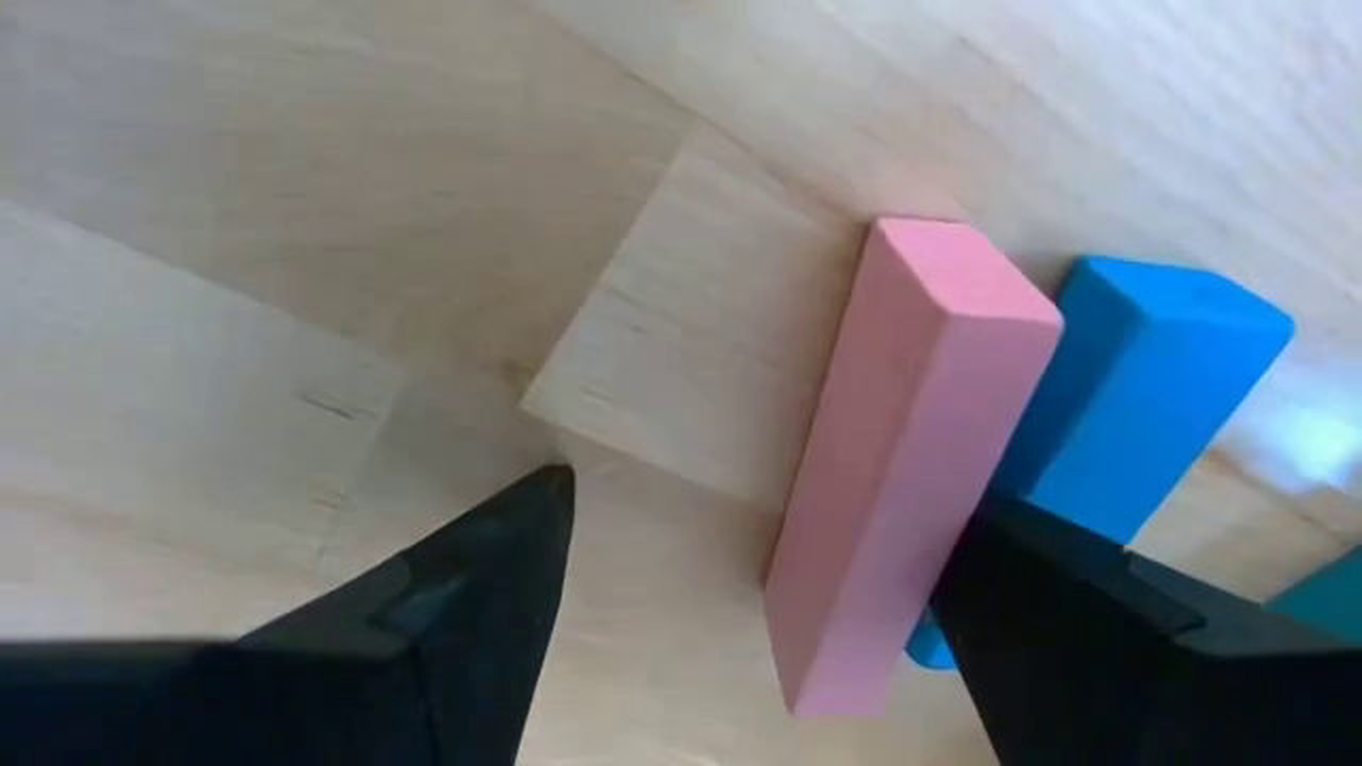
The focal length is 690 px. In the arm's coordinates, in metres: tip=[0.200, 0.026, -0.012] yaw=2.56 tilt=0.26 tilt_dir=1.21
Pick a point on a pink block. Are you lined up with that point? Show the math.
Pink block: pixel (905, 458)
Going straight down, the gripper lands at: (744, 487)
Error right in the picture ≈ 0.014 m
Error up in the picture ≈ 0.024 m
Picture right, in the arm's axes = (cos(yaw), sin(yaw)) = (cos(2.56), sin(2.56)) = (-0.836, 0.549)
Picture up, in the arm's axes = (-sin(yaw), cos(yaw)) = (-0.549, -0.836)
Move = error right * picture right + error up * picture up = 0.014 * (-0.836, 0.549) + 0.024 * (-0.549, -0.836) = (-0.025, -0.012) m
New position = tip + move = (0.200, 0.026) + (-0.025, -0.012) = (0.175, 0.014) m
Distance to move = sqrt((-0.025)^2 + (-0.012)^2) = 0.028 m
Lined up (within 0.02 m)? 0.028 >= 0.02, so no
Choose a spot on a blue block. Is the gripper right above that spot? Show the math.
Blue block: pixel (1128, 405)
Going straight down, the gripper lands at: (744, 487)
Error right in the picture ≈ 0.048 m
Error up in the picture ≈ 0.023 m
Picture right, in the arm's axes = (cos(yaw), sin(yaw)) = (cos(2.56), sin(2.56)) = (-0.836, 0.549)
Picture up, in the arm's axes = (-sin(yaw), cos(yaw)) = (-0.549, -0.836)
Move = error right * picture right + error up * picture up = 0.048 * (-0.836, 0.549) + 0.023 * (-0.549, -0.836) = (-0.053, 0.007) m
New position = tip + move = (0.200, 0.026) + (-0.053, 0.007) = (0.147, 0.033) m
Distance to move = sqrt((-0.053)^2 + 0.007^2) = 0.053 m
Lined up (within 0.02 m)? 0.053 >= 0.02, so no
